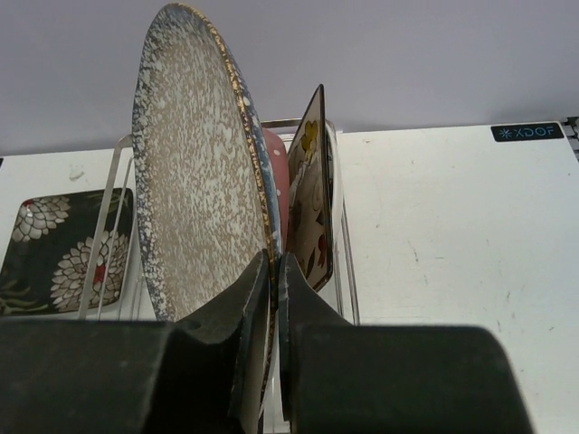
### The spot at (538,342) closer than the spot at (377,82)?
Yes

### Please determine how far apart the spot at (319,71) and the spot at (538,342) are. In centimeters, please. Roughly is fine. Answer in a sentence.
The 3D distance between the spot at (319,71) and the spot at (538,342) comes to 46 cm.

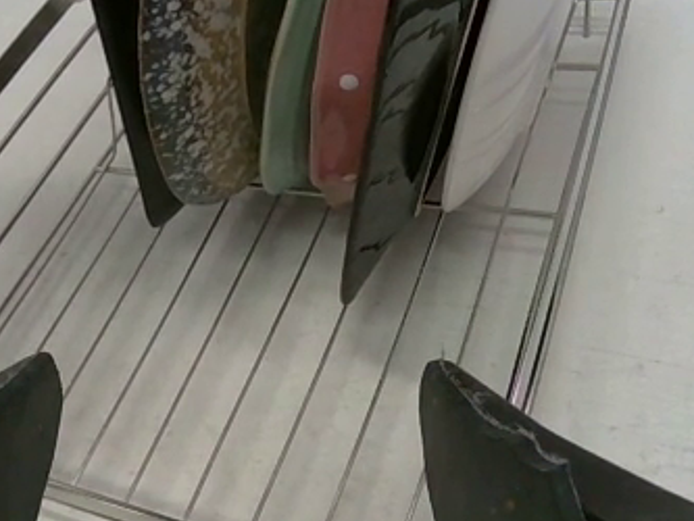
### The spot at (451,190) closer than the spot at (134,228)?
Yes

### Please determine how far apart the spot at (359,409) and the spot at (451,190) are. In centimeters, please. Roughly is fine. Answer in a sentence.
The 3D distance between the spot at (359,409) and the spot at (451,190) comes to 11 cm.

